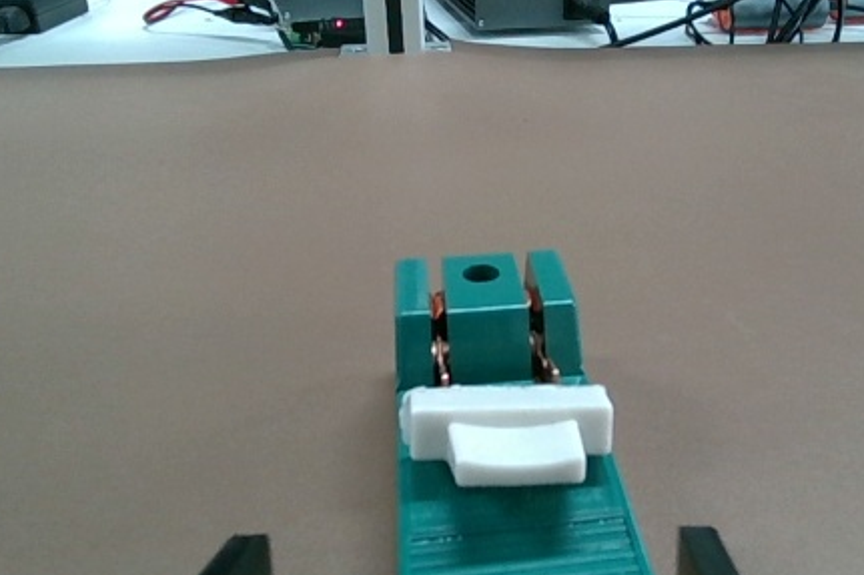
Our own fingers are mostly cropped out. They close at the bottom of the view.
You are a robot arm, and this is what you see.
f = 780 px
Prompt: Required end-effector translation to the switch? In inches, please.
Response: The move is 0.3in to the right, 0.7in up and 1.3in back.

